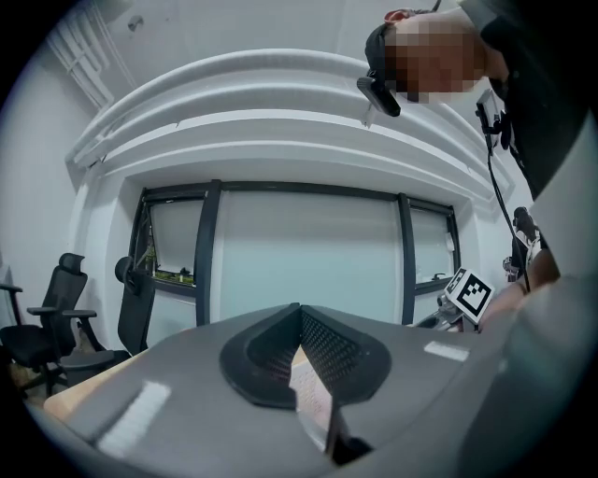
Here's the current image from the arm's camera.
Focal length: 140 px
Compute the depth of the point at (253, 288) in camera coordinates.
102.5 centimeters
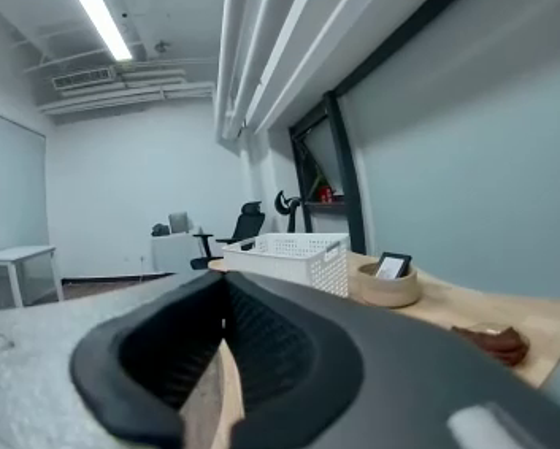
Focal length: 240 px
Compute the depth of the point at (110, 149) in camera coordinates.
294.3 centimeters
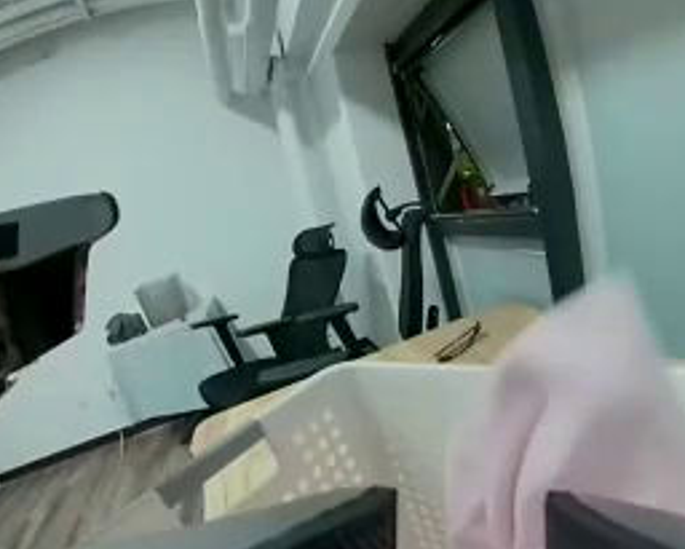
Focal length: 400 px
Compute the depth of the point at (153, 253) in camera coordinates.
278.3 centimeters
